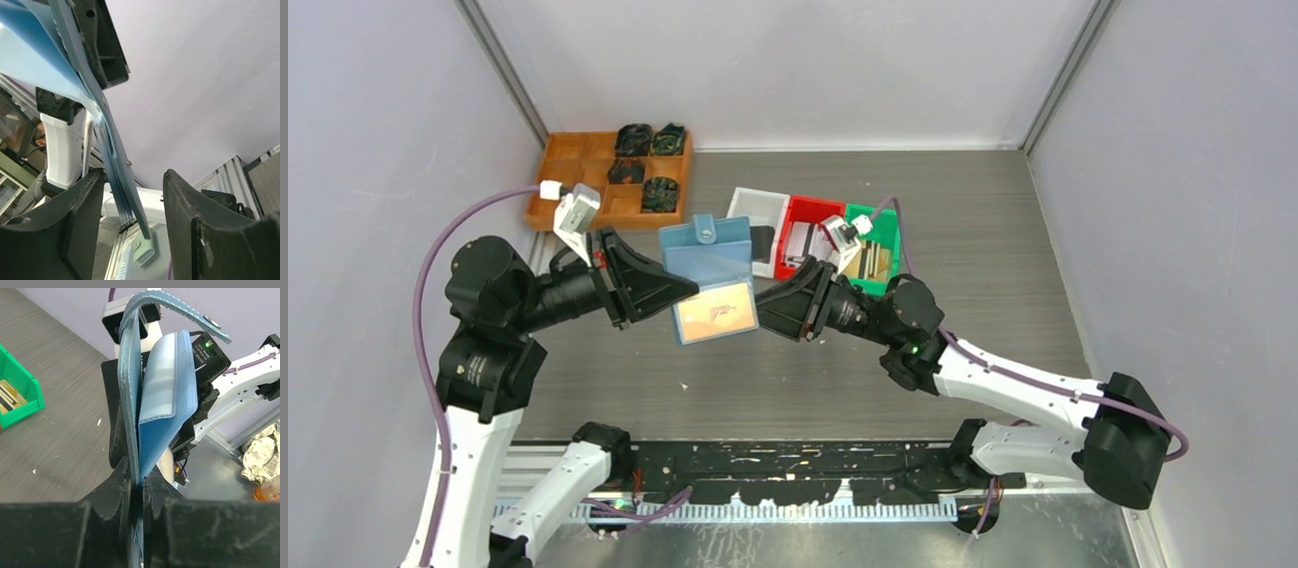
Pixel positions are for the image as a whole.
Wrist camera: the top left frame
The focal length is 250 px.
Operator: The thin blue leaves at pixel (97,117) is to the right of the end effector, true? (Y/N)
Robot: N
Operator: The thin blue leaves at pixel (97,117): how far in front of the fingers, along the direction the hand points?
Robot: roughly 14 millimetres
